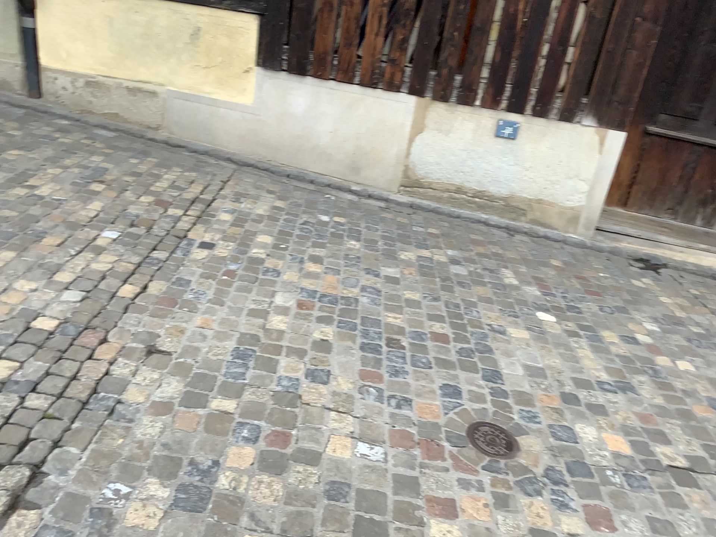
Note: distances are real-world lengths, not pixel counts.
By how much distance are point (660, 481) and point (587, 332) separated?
3.47 ft

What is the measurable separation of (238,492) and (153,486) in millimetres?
233

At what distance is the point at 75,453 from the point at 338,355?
3.46 feet

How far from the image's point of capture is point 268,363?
7.55ft

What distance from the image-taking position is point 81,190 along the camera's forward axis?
11.2 ft

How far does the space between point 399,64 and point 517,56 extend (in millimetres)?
793

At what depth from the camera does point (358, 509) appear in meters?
1.72

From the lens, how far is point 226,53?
166 inches

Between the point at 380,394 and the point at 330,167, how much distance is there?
2556 mm

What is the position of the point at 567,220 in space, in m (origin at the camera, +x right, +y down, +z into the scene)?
(1.62, -0.36, 4.45)

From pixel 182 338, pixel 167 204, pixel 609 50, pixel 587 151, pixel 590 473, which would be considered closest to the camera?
pixel 590 473

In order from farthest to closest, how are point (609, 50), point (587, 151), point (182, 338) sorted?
1. point (587, 151)
2. point (609, 50)
3. point (182, 338)

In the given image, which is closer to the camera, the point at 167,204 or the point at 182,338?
the point at 182,338

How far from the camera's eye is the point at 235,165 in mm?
4422

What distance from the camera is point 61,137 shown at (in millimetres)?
4180

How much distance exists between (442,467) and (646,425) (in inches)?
37.6

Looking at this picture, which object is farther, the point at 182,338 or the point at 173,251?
the point at 173,251

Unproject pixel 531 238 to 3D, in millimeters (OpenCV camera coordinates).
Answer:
(1296, -225, 4293)

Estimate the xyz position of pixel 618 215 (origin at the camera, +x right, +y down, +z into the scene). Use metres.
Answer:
(2.11, -0.43, 4.72)

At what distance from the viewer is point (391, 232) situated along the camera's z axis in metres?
3.87

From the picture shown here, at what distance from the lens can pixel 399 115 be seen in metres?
4.25

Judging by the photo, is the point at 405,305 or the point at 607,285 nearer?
the point at 405,305

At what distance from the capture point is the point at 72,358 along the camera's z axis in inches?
82.4
